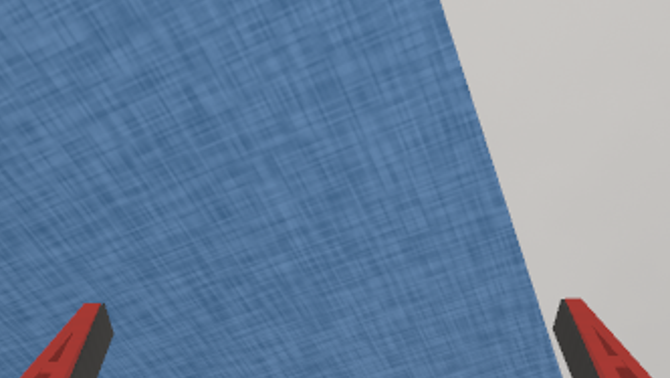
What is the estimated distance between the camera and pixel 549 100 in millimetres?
167

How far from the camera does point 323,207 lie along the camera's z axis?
0.184 metres

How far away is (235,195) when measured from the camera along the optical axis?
0.596ft

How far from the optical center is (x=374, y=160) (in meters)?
0.176

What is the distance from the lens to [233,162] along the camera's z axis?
17.6 cm

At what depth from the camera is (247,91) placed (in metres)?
0.166
